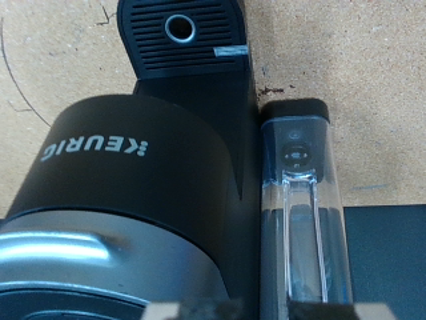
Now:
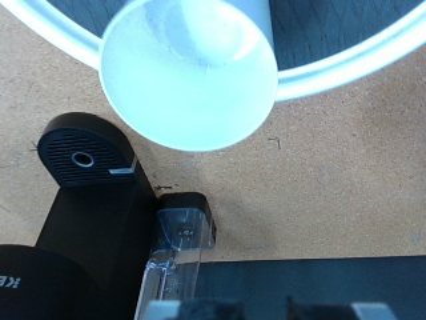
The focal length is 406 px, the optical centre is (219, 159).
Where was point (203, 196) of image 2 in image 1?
[324, 105]
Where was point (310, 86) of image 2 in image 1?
out of view
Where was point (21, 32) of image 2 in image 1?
out of view
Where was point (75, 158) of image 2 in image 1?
[169, 25]
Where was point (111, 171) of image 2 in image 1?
[216, 51]
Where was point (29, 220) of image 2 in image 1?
hidden
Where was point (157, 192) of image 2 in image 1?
[261, 99]
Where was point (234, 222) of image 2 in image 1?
[354, 147]
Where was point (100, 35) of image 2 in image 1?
out of view
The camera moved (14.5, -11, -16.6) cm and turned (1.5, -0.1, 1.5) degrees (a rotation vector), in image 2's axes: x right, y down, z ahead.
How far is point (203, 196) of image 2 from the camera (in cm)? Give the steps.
In image 1: (324, 105)
Lens distortion: small
With the camera's turn undone = (324, 105) rotated by (-1.5, 0.1, -1.5) degrees = (323, 113)
Disparity in x = 323 - 203 = 120 px
Pixels from centre = 323 - 219 = 104 px
Depth = (focal length · move right - pixels from centre · move ahead) / disparity = (406 · 14.5 - 104 · (-16.6)) / 120 = (5887 - (-1726.4)) / 120 = 7613.4 / 120 = 63.4 cm
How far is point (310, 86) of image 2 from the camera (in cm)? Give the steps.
In image 1: out of view, so can't triangulate
Depth ≈ 24.4 cm
